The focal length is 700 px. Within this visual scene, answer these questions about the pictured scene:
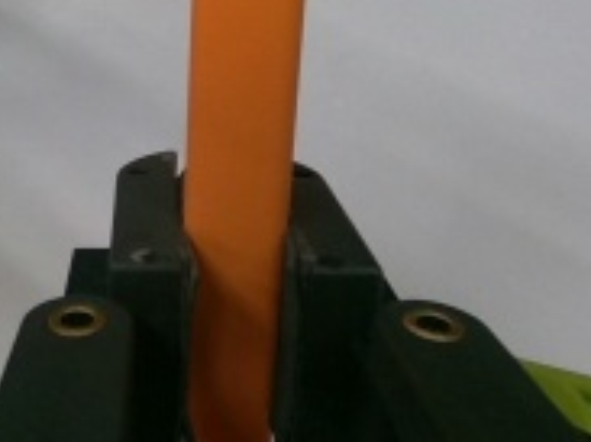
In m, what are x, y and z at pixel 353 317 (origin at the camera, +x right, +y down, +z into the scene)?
(0.005, 0.010, 0.077)

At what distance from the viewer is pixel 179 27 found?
274mm

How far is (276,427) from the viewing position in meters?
0.087

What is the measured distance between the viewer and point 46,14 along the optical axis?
0.911 feet

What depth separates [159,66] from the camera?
10.22 inches

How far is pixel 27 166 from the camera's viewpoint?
0.735 feet

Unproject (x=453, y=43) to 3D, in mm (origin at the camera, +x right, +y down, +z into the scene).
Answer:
(57, -66, 273)

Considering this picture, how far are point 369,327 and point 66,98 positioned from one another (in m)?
0.200

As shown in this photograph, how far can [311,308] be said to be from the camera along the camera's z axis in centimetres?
7.6

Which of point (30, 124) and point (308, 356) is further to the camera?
point (30, 124)

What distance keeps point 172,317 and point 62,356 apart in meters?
0.015

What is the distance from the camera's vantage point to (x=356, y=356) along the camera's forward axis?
78 millimetres

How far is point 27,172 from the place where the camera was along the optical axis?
0.222 m

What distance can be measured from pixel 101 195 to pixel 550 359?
0.433 ft

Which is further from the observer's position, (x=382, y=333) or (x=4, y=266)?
(x=4, y=266)

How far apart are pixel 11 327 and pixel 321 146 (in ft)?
0.373

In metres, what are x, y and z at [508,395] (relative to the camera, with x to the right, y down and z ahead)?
(0.017, 0.014, 0.064)

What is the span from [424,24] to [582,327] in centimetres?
13.2

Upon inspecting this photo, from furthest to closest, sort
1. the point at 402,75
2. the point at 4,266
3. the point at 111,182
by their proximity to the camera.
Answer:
1. the point at 402,75
2. the point at 111,182
3. the point at 4,266

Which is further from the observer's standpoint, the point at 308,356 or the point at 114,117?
the point at 114,117

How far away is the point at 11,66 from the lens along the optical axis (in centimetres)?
25.6

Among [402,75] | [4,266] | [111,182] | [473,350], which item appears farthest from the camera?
[402,75]

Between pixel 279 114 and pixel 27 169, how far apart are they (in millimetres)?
170
